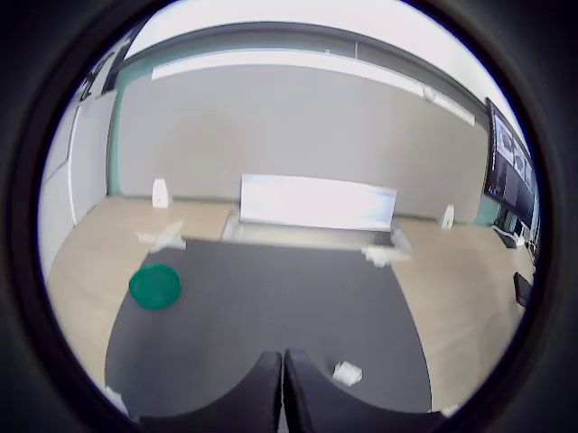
Which object has the greater depth, pixel (301, 194) or pixel (320, 74)?
pixel (301, 194)
Can you tell how far pixel (117, 317) is from the camera in metres? Round it.
around 0.22m
Does pixel (151, 208) lie beyond 0.8m of the camera? Yes or no?
no
Say whether pixel (170, 96) sits closer to the lens than pixel (448, 359) does. Yes or no?
no
How far away from the viewer does pixel (200, 93) sit in metres? Round it.
around 0.37m
